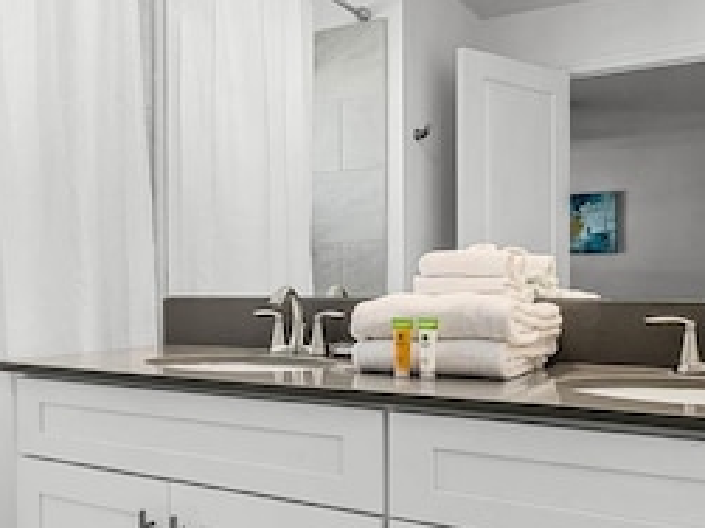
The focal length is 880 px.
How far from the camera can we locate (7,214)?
6.22 feet

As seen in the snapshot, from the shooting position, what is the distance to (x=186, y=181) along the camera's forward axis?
2429 millimetres

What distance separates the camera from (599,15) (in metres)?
1.89

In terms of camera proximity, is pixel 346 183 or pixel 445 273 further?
pixel 346 183

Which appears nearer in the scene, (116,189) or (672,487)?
(672,487)

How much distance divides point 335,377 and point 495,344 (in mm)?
270

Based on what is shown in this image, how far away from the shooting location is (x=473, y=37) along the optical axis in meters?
1.99

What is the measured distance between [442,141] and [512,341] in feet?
2.27

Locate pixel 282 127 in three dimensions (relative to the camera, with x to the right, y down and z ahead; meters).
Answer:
(-0.19, -0.35, 2.27)

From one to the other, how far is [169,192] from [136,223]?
222 mm

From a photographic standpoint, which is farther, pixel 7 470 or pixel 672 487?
pixel 7 470

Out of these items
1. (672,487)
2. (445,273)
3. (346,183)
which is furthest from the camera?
(346,183)

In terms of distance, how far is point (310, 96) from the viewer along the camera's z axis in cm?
221

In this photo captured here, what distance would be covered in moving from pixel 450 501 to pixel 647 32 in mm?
1078

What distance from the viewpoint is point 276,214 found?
2267 mm

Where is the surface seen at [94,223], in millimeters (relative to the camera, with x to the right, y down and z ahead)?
(-647, -101, 2127)

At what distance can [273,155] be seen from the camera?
2.29m

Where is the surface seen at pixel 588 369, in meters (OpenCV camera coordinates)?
(0.43, 0.20, 1.70)

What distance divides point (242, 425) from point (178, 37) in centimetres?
139

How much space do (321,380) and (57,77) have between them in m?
1.11

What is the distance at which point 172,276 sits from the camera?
2439 mm

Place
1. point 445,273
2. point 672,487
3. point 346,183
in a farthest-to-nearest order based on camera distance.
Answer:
point 346,183 → point 445,273 → point 672,487

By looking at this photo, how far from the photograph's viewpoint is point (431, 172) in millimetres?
2043
